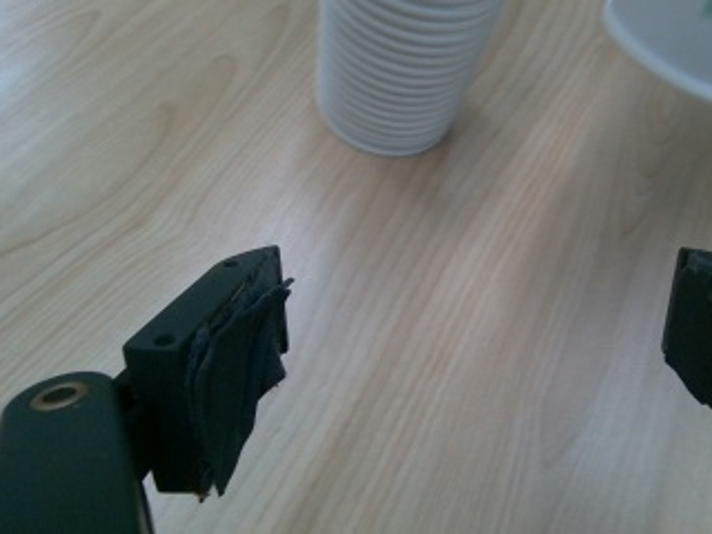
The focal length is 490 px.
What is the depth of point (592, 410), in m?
0.21
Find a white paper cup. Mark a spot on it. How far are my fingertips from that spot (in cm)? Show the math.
Where the fingertips would meet: pixel (470, 275), depth ≈ 11.2 cm
White paper cup: pixel (401, 47), depth ≈ 18.2 cm
Ahead = object depth - fingertip depth = 18.2 - 11.2 = 7.0 cm
Right of the fingertips ≈ -1.9 cm
Down from the fingertips ≈ -8.5 cm
Distance = √(ahead² + right² + down²) = √(7.0² + (-1.9)² + (-8.5)²) = 11.2 cm
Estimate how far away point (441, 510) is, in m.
0.18
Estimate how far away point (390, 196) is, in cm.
23.1
